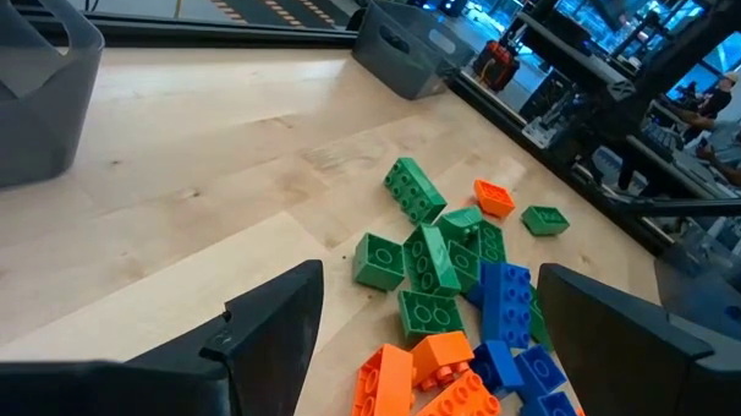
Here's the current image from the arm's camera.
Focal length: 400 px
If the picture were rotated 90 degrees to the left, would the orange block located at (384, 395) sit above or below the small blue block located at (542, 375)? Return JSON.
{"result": "below"}
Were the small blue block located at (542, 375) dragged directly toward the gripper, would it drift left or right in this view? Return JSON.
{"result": "left"}
